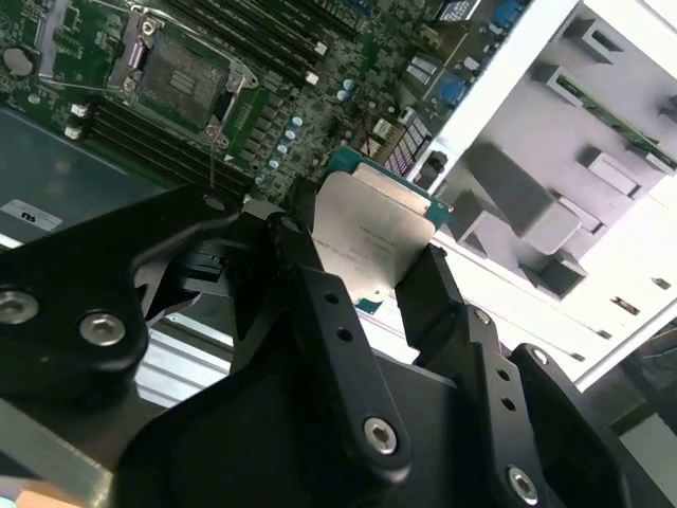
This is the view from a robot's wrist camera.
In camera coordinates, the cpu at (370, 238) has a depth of 0.145m.
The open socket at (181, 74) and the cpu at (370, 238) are 0.261m apart.
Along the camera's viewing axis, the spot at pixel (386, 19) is 0.309m out.
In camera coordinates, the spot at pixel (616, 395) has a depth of 1.642m.
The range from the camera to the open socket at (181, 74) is 0.325m.
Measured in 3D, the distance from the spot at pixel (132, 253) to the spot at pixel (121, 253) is 0.002m.
